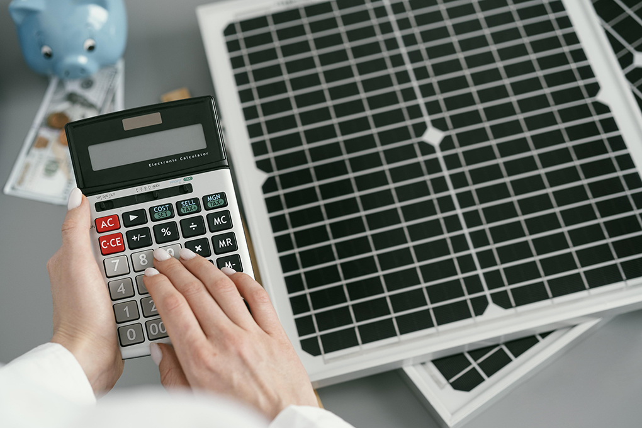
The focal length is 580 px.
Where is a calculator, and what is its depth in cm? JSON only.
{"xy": [156, 202], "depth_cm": 40.2}
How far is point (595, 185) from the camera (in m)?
0.516
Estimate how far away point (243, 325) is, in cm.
34.5
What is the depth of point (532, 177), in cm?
51.7
